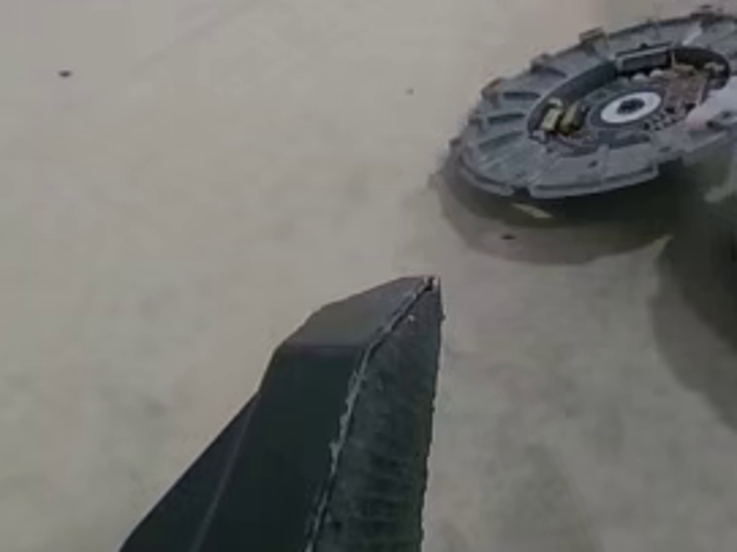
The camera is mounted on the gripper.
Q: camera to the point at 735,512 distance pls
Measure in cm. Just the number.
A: 19.0
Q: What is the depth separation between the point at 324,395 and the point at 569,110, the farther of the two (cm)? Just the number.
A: 19.8
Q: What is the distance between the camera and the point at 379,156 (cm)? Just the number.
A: 29.8
